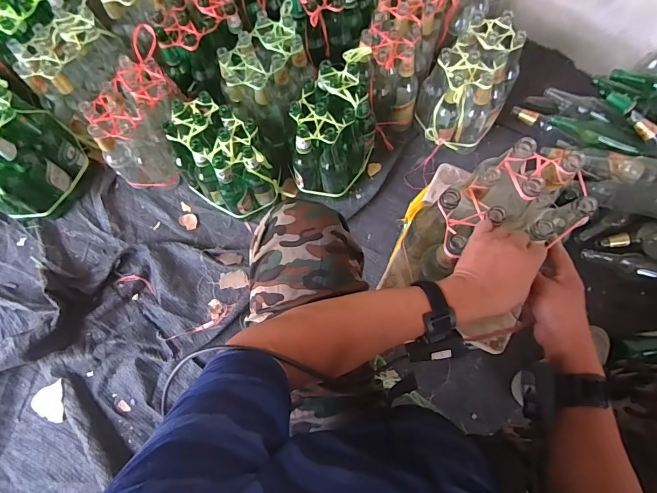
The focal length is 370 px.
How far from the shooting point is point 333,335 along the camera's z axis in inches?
15.65

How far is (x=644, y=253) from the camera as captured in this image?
98.7cm

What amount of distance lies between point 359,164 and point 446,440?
29.88 inches

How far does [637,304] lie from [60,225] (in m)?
1.615

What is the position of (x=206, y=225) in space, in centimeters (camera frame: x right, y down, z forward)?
(-35.0, -5.8, 106.5)

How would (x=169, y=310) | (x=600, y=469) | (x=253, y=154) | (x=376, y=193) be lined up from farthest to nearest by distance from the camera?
1. (x=376, y=193)
2. (x=169, y=310)
3. (x=253, y=154)
4. (x=600, y=469)

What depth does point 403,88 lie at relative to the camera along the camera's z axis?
1.033m

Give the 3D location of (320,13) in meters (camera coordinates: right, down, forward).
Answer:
(-0.021, -0.604, 1.002)

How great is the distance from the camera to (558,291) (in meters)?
0.494

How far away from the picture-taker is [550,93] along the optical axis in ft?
3.508

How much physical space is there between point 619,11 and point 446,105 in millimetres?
523

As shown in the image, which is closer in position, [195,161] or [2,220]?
[195,161]

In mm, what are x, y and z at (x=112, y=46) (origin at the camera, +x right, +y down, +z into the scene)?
(-604, -556, 1061)

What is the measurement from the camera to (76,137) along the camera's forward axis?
1.078 m

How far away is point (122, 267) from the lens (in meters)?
1.002

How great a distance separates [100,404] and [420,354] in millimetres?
864

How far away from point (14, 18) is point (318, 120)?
846 millimetres

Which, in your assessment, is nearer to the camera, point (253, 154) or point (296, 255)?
point (296, 255)

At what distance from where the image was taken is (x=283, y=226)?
0.496 metres

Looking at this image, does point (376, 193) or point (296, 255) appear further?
point (376, 193)

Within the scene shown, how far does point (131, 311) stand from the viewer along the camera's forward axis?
98.3 cm

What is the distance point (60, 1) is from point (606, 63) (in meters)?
1.556

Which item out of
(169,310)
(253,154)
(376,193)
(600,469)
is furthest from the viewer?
(376,193)
